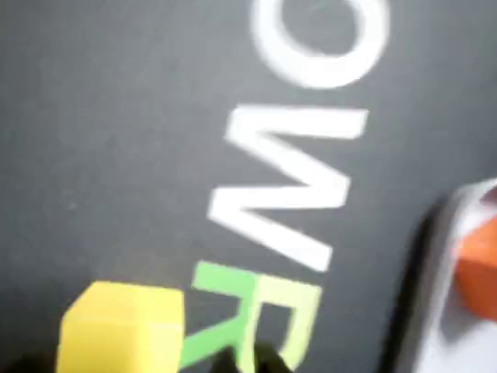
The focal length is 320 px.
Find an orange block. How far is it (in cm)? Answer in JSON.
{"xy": [481, 271], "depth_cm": 8.9}
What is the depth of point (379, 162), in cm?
9.6
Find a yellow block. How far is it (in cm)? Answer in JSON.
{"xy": [122, 333], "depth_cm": 6.6}
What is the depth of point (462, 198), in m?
0.089
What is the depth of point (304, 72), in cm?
9.0
